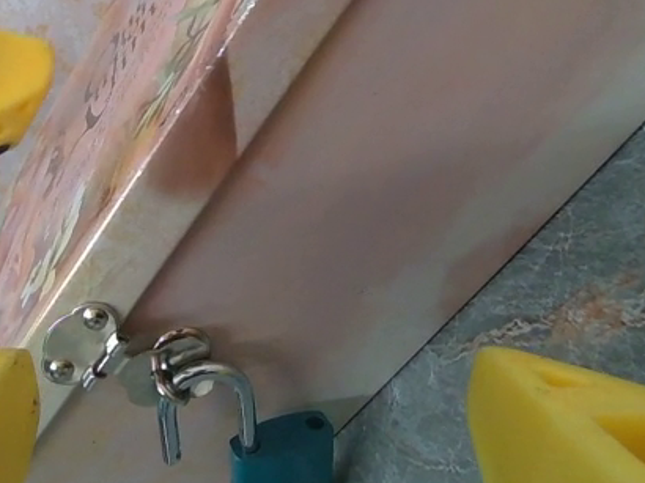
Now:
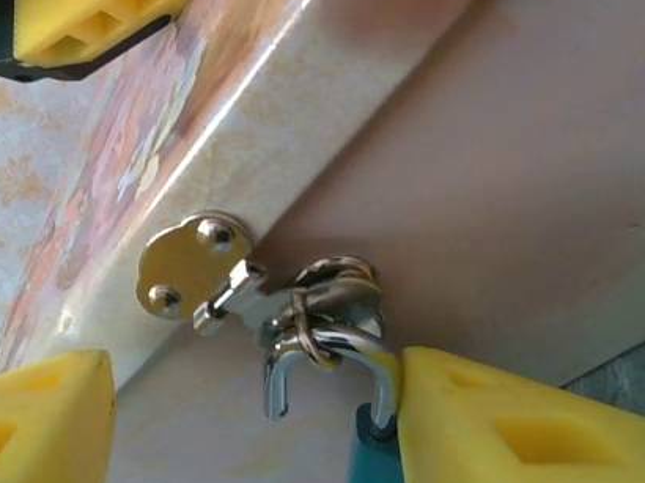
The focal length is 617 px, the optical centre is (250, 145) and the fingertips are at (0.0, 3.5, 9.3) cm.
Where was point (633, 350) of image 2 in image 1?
[401, 370]
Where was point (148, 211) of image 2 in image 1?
[49, 307]
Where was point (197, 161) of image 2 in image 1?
[81, 269]
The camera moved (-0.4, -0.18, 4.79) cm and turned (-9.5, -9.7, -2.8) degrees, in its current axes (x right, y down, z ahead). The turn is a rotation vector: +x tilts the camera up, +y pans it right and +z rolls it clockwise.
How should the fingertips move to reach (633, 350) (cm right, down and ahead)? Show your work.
Match in image 1: (401, 370)
Lens distortion: small
Without the rotation = (401, 370) rotated by (9.5, 9.7, 2.8) degrees = (498, 278)
Parallax in x = 498 - 633 = -135 px
Pixels from centre = 498 - 250 = 248 px
Depth = (focal length · move right - pixels from centre · move ahead) / parallax = (617 · (-0.4) - 248 · 4.79) / (-135) = (-246.8 - 1187.92) / (-135) = -1434.72 / (-135) = 10.6 cm
Right of the camera = (x - centre x) · depth / focal length = (633 - 250) · 10.6 / 617 = 6.6 cm
Down from the camera = (y - centre y) · depth / focal length = (350 - 145) · 10.6 / 617 = 3.5 cm
Offset = (right, down, depth) - fingertips = (6.6, 3.5, 10.6) - (0.0, 3.5, 9.3) = (6.6, 0.0, 1.3) cm
Would the fingertips close on that exact spot? no
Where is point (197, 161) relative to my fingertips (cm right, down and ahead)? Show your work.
Match in image 1: (81, 269)
Lens distortion: small
Without the rotation = (81, 269) rotated by (9.5, 9.7, 2.8) degrees = (188, 157)
Parallax in x = 188 - 197 = -9 px, too small to triangulate
Depth ≈ 7.4 cm
Right of the camera = (x - centre x) · depth / focal length = (197 - 250) · 7.4 / 617 = -0.6 cm
Down from the camera = (y - centre y) · depth / focal length = (161 - 145) · 7.4 / 617 = 0.2 cm
Offset = (right, down, depth) - fingertips = (-0.6, 0.2, 7.4) - (0.0, 3.5, 9.3) = (-0.6, -3.3, -1.9) cm
Would the fingertips close on that exact spot? no
